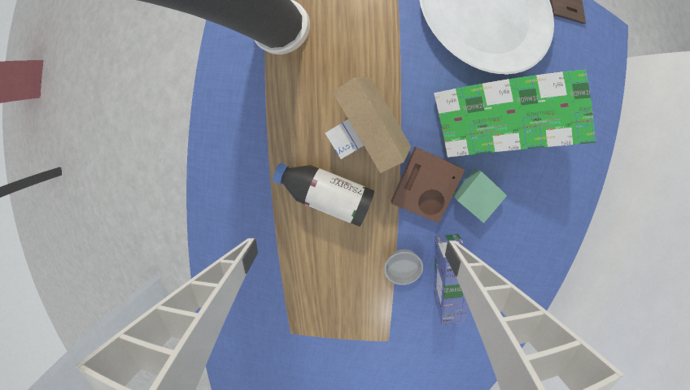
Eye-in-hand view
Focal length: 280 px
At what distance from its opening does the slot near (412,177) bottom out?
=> 0.3 inches
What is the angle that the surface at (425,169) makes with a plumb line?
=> 90°
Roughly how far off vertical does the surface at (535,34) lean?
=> 61°
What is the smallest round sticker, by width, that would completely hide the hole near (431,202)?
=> 1.6 inches
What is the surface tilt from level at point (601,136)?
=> 0°
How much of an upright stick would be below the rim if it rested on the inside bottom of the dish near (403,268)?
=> 0.5 inches
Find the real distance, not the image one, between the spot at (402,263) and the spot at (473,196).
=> 6.5 inches
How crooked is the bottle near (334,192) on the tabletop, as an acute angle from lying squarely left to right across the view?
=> 21°
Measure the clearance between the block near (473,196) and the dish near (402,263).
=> 4.4 inches
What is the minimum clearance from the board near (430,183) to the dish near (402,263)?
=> 2.5 inches
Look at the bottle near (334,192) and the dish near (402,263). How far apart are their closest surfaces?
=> 3.1 inches
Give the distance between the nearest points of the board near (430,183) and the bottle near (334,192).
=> 1.3 inches
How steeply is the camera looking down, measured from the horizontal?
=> 72°
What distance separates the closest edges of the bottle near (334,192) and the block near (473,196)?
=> 4.9 inches
